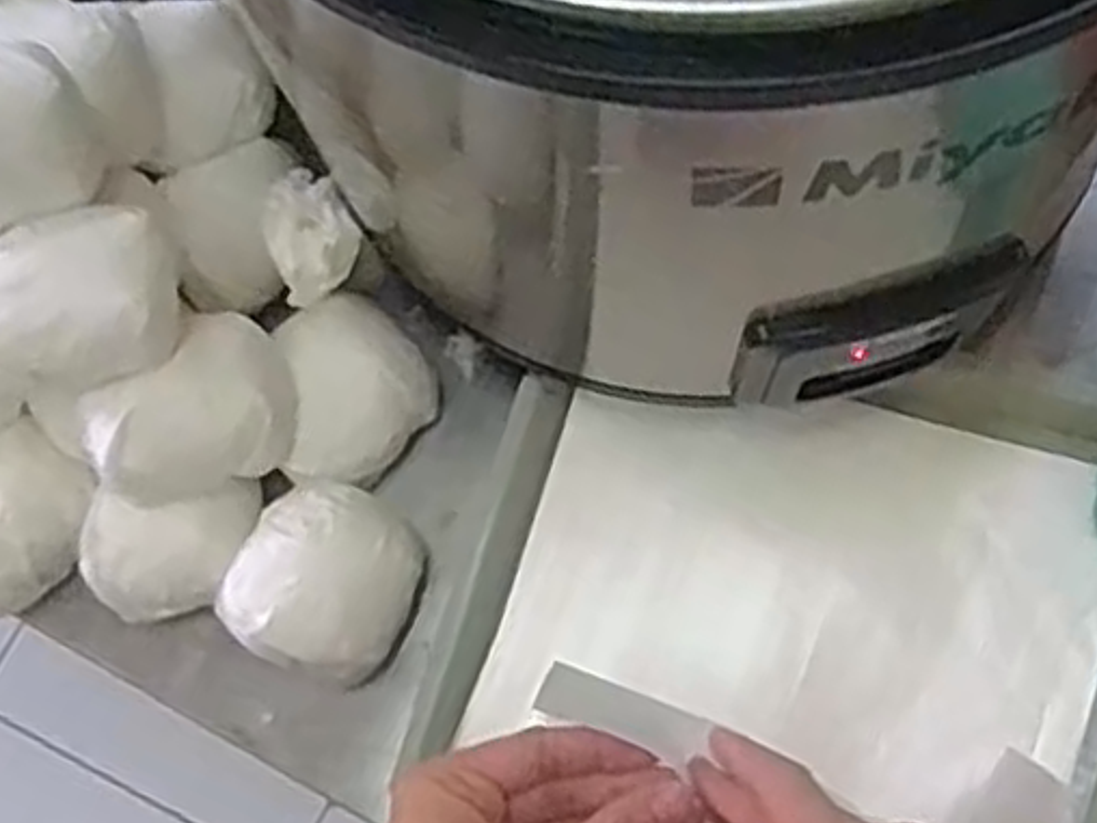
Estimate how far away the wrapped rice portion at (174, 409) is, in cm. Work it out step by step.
Opposite edges: (79, 409), (297, 409)
Real span: about 9.5 cm
Span in the image = 297 - 79 = 218 px
Focal length: about 1310 px
Distance = focal length * real span / span in the image = 1310 * 9.5 / 218 = 57.1 cm
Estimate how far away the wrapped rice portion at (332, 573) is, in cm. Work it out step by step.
Opposite edges: (374, 495), (277, 666)
Real span: about 8.5 cm
Span in the image = sqrt((374 - 277)^2 + (666 - 495)^2) = 197 px
Distance = focal length * real span / span in the image = 1310 * 8.5 / 197 = 56.5 cm
